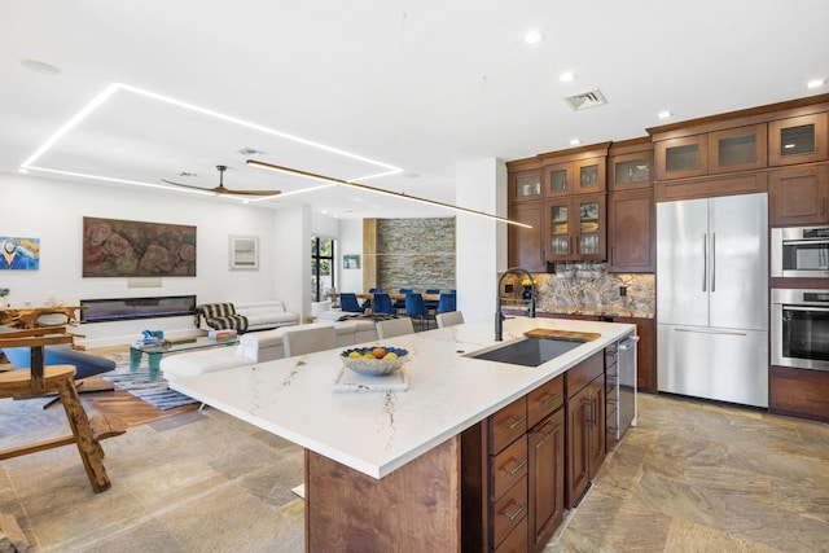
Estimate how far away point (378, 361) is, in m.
1.702
